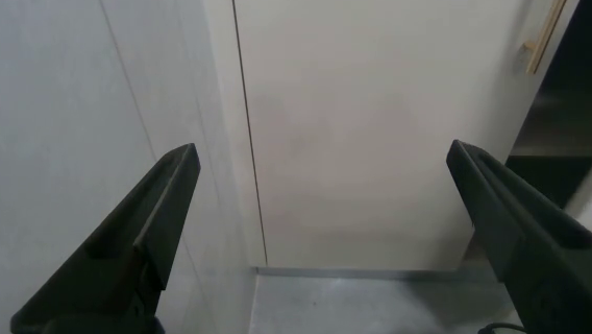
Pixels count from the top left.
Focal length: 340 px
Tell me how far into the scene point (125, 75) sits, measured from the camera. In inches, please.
8.7 in
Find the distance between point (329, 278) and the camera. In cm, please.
78.6 cm
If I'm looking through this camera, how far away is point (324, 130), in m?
0.487 m
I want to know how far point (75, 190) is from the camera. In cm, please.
17.9 cm
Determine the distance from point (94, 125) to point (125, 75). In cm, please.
4.7 cm
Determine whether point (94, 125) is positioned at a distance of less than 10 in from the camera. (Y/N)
Y
